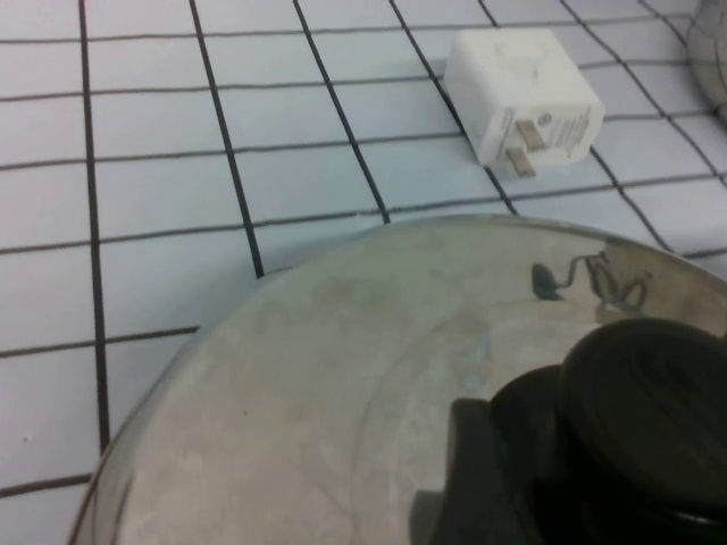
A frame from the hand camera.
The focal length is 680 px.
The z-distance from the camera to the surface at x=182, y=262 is 205 millimeters.
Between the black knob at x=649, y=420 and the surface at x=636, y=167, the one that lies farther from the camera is the surface at x=636, y=167.
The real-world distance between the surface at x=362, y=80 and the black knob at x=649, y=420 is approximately 222 millimeters.
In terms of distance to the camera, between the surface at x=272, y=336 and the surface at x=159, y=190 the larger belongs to the surface at x=159, y=190.
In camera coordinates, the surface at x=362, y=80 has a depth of 285 millimeters.
